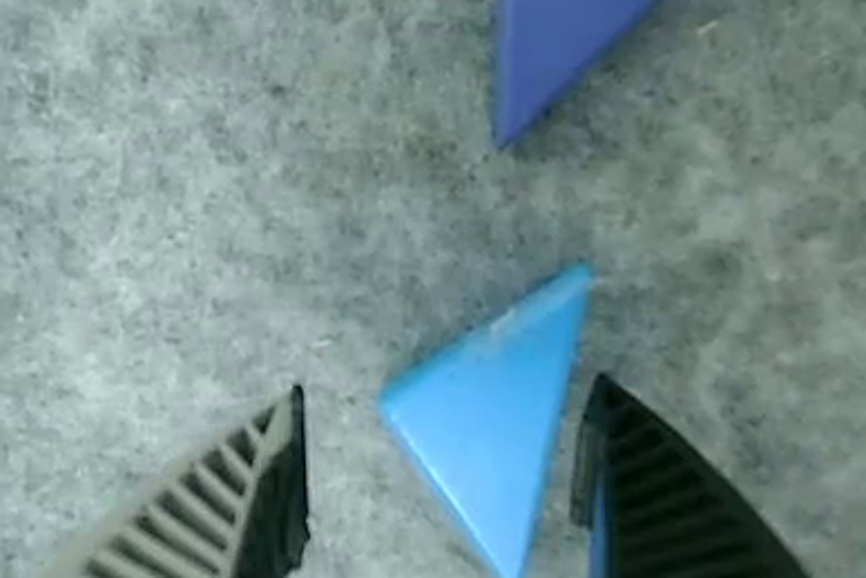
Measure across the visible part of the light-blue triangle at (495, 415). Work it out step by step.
Actual size: about 2.4 cm
Edge pixels: (387, 389), (556, 431)
Size in pixels = sqrt((556 - 387)^2 + (431 - 389)^2) = 174 px
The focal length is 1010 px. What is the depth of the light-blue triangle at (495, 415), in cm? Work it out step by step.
Depth = focal length * actual size / size in pixels = 1010 * 2.4 / 174 = 13.9 cm
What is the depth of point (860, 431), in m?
0.146
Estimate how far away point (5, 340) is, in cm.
14.3
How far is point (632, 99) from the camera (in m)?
0.137
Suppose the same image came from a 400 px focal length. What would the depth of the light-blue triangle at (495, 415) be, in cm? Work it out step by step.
Depth = focal length * actual size / size in pixels = 400 * 2.4 / 174 = 5.5 cm
